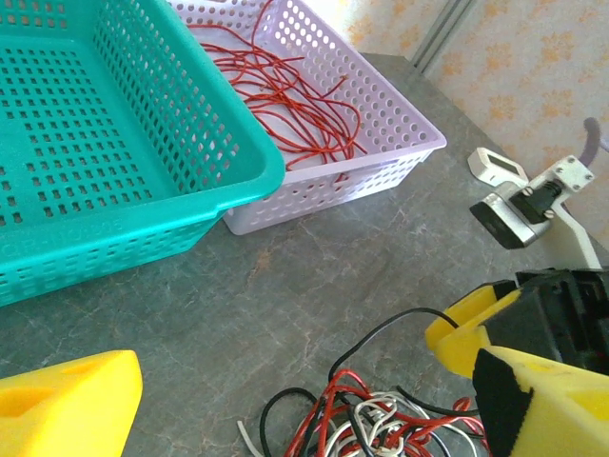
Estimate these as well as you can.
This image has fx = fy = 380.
Pick the farther one: the surface at x=231, y=408 or the surface at x=159, y=276.
the surface at x=159, y=276

I'd like the distance from the camera to the surface at x=187, y=272.
about 28.3 cm

Is the surface at x=219, y=253 nearer the camera than the surface at x=363, y=20 is? True or false?
true

Let me know the depth of the surface at x=383, y=123.
about 45.2 cm

